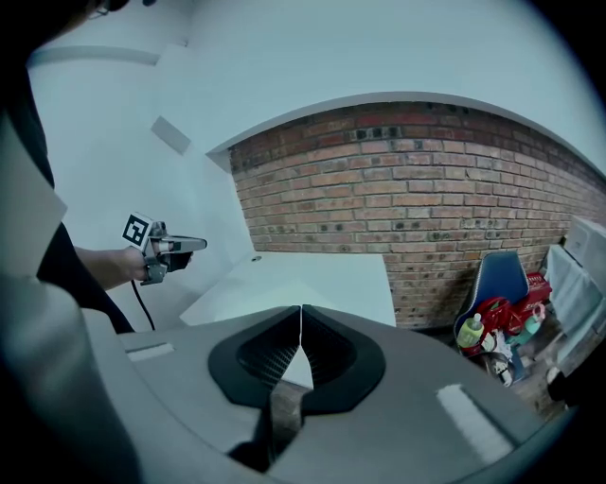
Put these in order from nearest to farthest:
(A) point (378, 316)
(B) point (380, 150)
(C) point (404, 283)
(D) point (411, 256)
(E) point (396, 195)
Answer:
(A) point (378, 316), (B) point (380, 150), (E) point (396, 195), (D) point (411, 256), (C) point (404, 283)

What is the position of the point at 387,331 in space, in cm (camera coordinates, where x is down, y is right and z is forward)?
(5.2, 4.6, 6.4)

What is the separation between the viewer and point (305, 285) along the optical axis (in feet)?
1.889

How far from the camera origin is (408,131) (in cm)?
42.0

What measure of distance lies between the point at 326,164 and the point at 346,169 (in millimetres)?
91

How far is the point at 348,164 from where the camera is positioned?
562 millimetres

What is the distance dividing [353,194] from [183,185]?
33.01 inches

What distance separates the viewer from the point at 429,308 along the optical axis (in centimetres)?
69.9

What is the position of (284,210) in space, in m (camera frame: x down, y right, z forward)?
(-0.145, -0.108, 0.758)

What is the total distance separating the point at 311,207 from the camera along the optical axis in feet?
2.301

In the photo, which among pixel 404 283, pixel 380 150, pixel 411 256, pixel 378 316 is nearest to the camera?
pixel 378 316

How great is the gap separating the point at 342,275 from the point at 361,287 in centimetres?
10.6

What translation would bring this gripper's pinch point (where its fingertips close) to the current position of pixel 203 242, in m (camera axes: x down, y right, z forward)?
(-0.040, -0.234, 0.191)

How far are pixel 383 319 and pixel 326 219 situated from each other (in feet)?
1.629

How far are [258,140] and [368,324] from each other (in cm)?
84.1

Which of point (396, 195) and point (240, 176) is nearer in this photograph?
point (396, 195)

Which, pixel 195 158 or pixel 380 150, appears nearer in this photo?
pixel 380 150

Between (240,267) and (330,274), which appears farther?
(240,267)

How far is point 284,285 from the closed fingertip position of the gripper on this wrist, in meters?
0.515

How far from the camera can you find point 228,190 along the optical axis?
2.534 ft

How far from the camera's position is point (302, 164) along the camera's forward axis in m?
0.629

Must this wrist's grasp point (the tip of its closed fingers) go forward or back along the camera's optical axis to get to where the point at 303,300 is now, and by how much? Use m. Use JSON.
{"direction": "forward", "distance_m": 0.394}

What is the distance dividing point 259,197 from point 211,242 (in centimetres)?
37.1

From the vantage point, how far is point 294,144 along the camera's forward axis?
1.957ft

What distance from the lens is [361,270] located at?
59.2cm

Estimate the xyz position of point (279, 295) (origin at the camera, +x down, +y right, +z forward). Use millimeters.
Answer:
(233, -99, 540)

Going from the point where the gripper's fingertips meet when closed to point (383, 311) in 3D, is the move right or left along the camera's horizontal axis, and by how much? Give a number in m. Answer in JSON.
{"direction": "right", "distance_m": 0.256}
